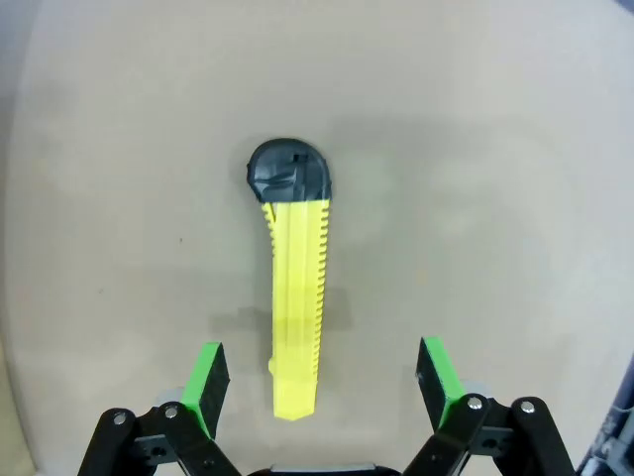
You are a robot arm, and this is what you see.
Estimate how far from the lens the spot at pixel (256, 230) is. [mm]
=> The camera is 171 millimetres from the spot at pixel (256, 230).
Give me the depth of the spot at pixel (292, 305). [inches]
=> Around 6.6 inches.
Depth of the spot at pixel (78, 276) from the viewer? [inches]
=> It's 6.8 inches away.
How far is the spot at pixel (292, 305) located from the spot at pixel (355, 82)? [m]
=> About 0.110 metres, straight-line.
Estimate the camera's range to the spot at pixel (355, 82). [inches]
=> 6.3 inches, roughly.
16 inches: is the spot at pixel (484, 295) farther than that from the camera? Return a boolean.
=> false
